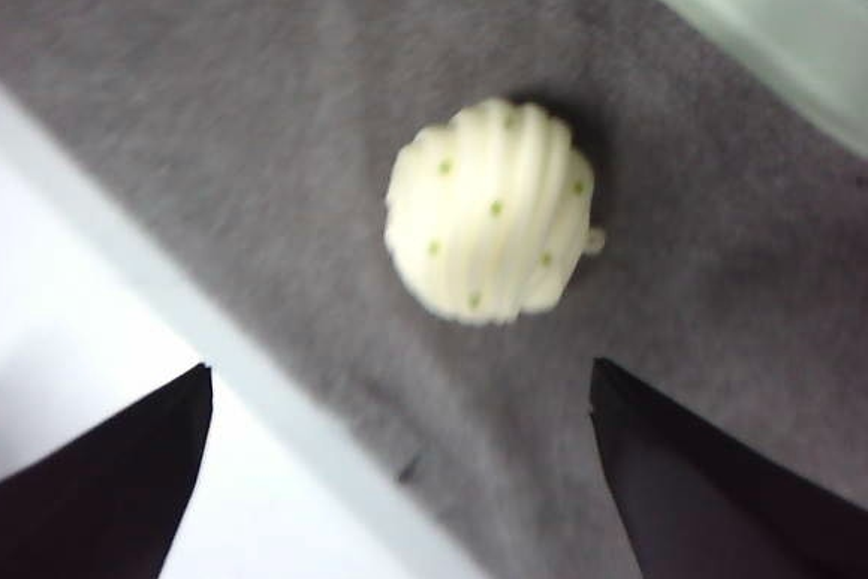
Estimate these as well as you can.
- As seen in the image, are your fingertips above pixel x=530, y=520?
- Yes.
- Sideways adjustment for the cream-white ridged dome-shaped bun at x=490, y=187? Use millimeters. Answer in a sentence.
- Relative to the jaws, the side-to-side position of the cream-white ridged dome-shaped bun at x=490, y=187 is 21 millimeters to the right.
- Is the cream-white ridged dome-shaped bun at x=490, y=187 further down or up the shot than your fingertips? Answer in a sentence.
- The cream-white ridged dome-shaped bun at x=490, y=187 is further up in the shot.
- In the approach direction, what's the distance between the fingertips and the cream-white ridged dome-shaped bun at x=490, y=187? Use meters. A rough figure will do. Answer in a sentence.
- The remaining forward travel before the fingers are even with the cream-white ridged dome-shaped bun at x=490, y=187 is 0.06 meters.
